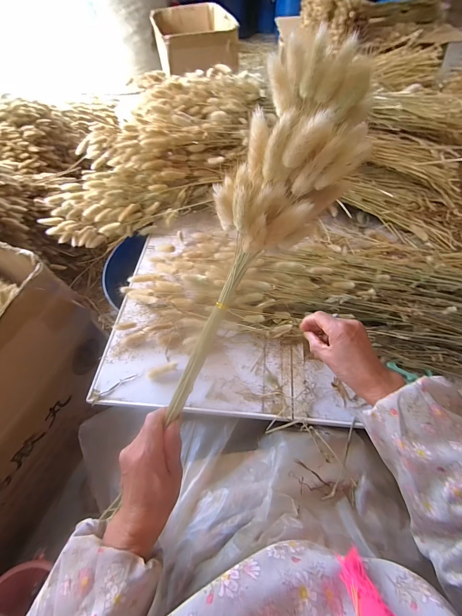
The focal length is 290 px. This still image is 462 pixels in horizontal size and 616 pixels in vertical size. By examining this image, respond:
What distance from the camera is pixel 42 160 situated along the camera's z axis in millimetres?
1268

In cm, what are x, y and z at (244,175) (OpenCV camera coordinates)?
(1.1, -10.8, 23.6)

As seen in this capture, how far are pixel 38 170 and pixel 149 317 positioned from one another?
3.747ft

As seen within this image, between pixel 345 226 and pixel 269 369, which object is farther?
pixel 345 226

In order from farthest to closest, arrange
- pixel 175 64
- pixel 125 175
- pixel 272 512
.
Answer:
pixel 175 64 → pixel 125 175 → pixel 272 512

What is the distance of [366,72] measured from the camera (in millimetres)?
204

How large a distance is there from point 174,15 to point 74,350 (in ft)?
7.835

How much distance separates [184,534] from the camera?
39.8 centimetres

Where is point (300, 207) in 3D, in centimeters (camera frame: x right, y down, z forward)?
(5.4, -7.9, 22.8)

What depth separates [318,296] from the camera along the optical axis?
527mm

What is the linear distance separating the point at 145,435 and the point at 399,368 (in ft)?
1.397

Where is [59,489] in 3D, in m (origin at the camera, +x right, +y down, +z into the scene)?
(-0.486, 0.513, 0.822)

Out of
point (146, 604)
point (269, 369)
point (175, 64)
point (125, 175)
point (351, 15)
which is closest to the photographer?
point (146, 604)

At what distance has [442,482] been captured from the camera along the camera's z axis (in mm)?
293

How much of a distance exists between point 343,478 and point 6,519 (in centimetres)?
77.3

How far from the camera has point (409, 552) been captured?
35.8 centimetres

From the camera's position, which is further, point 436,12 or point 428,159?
point 436,12

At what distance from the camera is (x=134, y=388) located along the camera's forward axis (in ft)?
1.681

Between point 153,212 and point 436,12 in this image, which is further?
point 436,12

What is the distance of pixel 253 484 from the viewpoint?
422 mm

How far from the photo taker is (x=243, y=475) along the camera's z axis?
1.440 feet

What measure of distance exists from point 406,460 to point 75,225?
873 mm

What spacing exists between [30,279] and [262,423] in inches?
20.38
